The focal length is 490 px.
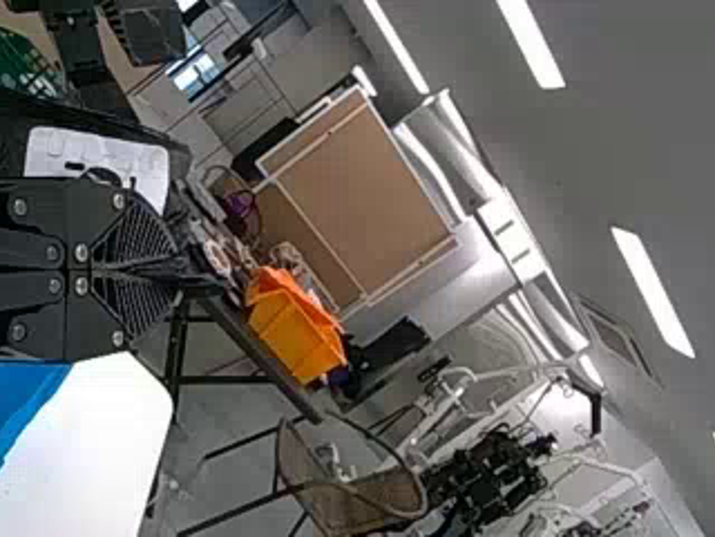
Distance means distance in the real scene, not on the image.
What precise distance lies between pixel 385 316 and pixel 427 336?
0.521 m

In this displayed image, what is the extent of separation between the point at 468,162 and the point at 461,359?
2060 millimetres

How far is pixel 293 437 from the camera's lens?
2.038 metres

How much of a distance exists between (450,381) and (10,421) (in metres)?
3.651

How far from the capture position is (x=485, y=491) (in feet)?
9.266

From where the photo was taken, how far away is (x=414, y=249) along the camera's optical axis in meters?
3.883

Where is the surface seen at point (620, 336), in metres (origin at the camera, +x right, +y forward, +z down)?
(2.501, 4.770, 0.652)

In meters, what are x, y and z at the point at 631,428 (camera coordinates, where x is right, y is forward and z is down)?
(3.354, 6.135, 1.966)

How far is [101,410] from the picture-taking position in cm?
60.6

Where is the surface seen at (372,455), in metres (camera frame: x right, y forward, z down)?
(0.123, 4.330, 1.662)

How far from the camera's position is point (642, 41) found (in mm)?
2413

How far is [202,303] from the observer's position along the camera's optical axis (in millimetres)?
1284

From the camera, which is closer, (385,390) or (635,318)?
(635,318)

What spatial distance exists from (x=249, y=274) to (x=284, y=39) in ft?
17.982

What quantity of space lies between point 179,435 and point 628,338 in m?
4.142

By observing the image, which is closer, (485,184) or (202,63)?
(485,184)

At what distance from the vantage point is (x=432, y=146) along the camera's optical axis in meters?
4.519

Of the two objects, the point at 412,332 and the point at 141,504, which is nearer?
the point at 141,504

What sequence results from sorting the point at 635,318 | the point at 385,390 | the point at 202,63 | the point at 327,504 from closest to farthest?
the point at 327,504 < the point at 635,318 < the point at 385,390 < the point at 202,63

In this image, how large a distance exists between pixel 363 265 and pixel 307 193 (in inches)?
28.51

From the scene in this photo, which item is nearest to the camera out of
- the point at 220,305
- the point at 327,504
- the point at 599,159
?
the point at 220,305

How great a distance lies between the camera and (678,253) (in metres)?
3.241

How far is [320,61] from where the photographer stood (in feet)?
20.029
